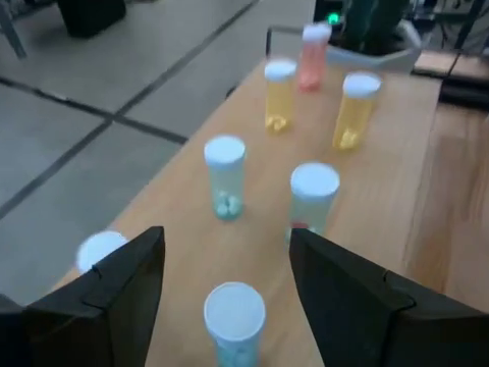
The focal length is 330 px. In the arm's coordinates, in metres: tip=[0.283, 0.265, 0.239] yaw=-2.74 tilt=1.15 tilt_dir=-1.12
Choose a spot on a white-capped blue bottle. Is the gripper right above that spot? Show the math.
White-capped blue bottle: at (233, 321)
Where the gripper would land: (240, 320)
Gap right in the image ≈ -0.004 m
Gap up in the image ≈ -0.001 m
Image right, in the arm's axes = (cos(yaw), sin(yaw)) = (cos(-2.74), sin(-2.74)) = (-0.920, -0.391)
Image up, in the arm's axes = (-sin(yaw), cos(yaw)) = (0.391, -0.920)
Move = gap right × image right + gap up × image up = -0.004 × (-0.920, -0.391) + (-0.001) × (0.391, -0.920) = (0.003, 0.002) m
New position = tip + move = (0.283, 0.265) + (0.003, 0.002) = (0.286, 0.267) m
Length of the move = √(0.003² + 0.002²) = 0.004 m
Lined up (within 0.02 m)? 0.004 < 0.02, so yes
